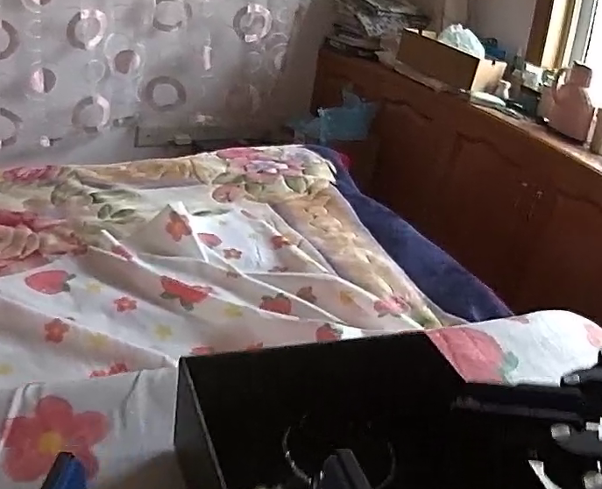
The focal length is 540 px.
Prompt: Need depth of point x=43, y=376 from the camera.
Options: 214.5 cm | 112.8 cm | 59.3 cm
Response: 59.3 cm

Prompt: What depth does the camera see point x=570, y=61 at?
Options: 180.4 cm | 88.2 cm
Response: 180.4 cm

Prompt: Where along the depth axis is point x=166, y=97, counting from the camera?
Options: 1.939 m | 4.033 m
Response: 1.939 m

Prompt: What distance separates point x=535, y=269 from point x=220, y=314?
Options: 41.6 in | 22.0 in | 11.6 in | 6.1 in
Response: 41.6 in

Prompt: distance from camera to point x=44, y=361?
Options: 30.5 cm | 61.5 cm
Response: 61.5 cm

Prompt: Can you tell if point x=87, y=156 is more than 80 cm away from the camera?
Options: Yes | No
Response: Yes

